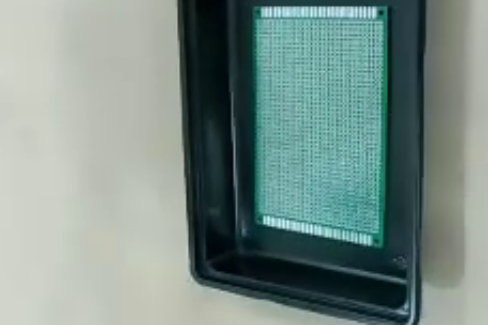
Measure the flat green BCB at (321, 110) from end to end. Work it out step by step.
True size ≈ 11.9 cm
Edge pixels: (321, 7), (321, 236)
Size in the image = 236 - 7 = 229 px
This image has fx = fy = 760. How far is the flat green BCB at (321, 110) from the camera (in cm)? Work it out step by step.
Distance = focal length × true size / size in the image = 760 × 11.9 / 229 = 39.5 cm
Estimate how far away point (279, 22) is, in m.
0.389
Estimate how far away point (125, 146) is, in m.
0.479
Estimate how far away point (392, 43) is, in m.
0.355
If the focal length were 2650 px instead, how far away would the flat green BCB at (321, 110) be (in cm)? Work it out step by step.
Distance = focal length × true size / size in the image = 2650 × 11.9 / 229 = 137.7 cm
